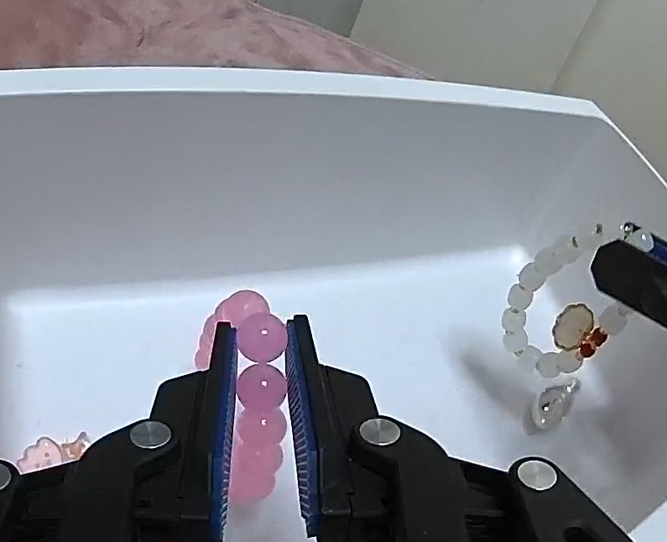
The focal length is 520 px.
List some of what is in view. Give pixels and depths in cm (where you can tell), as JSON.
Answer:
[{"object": "pink bead bracelet", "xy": [257, 403]}, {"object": "white bin", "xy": [163, 164], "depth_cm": 15.9}]

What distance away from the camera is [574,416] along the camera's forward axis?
0.238 metres

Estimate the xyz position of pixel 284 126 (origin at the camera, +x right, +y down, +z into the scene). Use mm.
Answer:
(-16, -48, 167)

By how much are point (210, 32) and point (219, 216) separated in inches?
9.09

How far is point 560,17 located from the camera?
2.387 feet

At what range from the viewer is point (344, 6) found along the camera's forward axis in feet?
3.829

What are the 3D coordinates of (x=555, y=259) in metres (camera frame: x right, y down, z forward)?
(0.078, -0.002, 0.168)

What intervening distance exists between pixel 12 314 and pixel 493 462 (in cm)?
21.2

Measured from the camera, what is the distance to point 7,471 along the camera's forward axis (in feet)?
0.214

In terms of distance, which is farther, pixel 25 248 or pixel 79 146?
pixel 25 248

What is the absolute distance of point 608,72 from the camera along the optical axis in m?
0.835

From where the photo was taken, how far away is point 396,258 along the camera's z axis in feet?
0.833

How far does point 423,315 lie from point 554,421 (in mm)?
85

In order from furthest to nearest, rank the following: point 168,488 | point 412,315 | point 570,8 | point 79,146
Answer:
point 570,8
point 412,315
point 79,146
point 168,488

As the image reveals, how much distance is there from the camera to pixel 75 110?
0.132 meters

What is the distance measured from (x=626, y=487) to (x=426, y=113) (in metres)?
0.203

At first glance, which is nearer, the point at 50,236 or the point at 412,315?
the point at 50,236

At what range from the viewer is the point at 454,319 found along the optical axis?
0.253 metres
